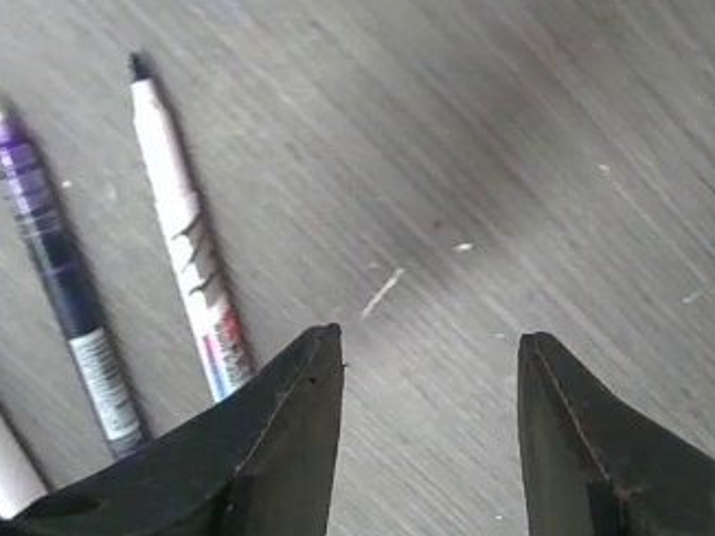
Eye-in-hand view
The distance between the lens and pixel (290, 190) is 22.4 cm.
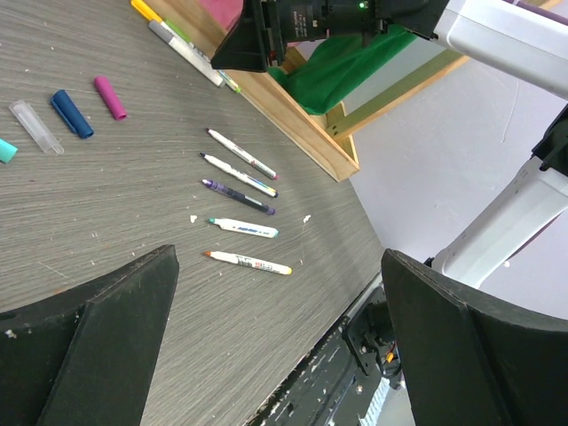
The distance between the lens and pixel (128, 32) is 40.1 cm.
